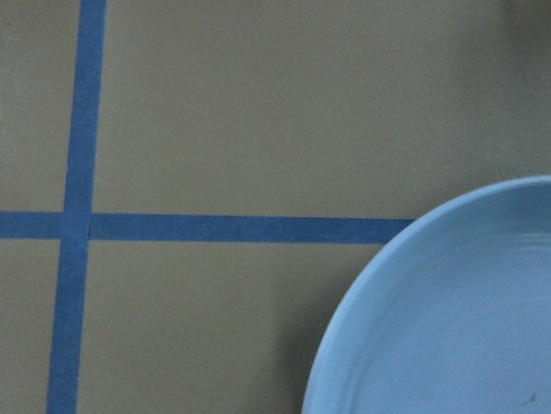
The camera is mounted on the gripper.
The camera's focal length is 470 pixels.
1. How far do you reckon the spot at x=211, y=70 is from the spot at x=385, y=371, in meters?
That's roughly 0.152 meters.
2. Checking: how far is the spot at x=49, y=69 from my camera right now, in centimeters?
Roughly 20.9 centimeters.
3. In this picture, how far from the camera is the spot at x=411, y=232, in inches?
Somewhere near 7.2 inches.
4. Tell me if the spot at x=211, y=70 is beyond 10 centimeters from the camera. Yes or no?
yes
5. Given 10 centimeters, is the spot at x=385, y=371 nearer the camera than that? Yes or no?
no
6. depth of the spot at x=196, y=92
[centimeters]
21.3 centimeters from the camera.
